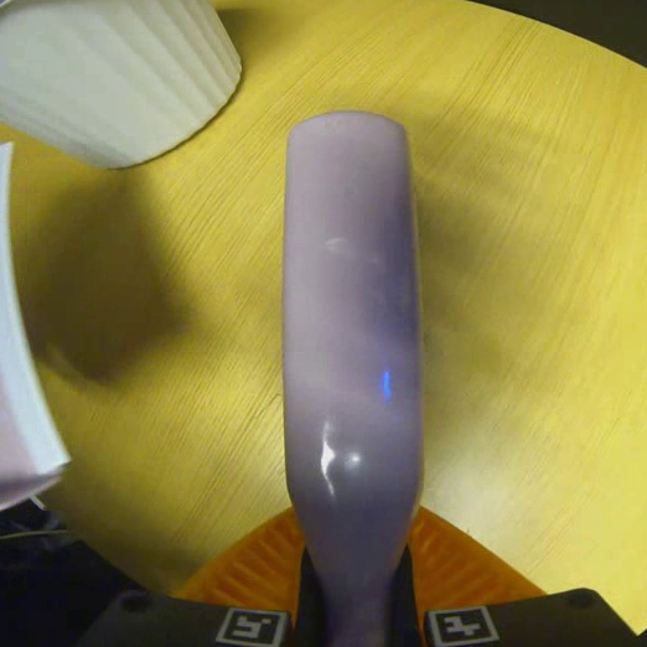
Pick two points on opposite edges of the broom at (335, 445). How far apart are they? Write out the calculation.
Physical size ≈ 3.2 cm
Edges: (285, 447), (422, 443)
Size in the image = √((422 − 285)² + (447 − 443)²) = 137 px
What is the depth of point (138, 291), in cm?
15.5
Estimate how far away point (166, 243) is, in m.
0.153
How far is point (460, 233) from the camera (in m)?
0.138
